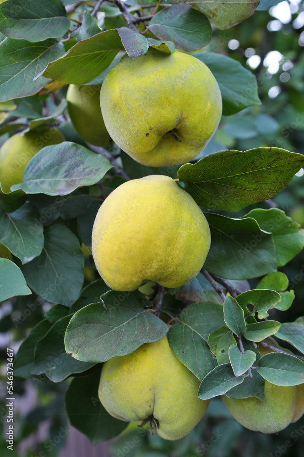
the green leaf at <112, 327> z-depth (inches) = 14.2
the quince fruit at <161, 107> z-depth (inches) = 14.0
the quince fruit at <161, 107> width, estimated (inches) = 3.4
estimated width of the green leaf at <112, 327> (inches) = 1.7
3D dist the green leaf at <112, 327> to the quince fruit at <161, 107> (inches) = 6.2
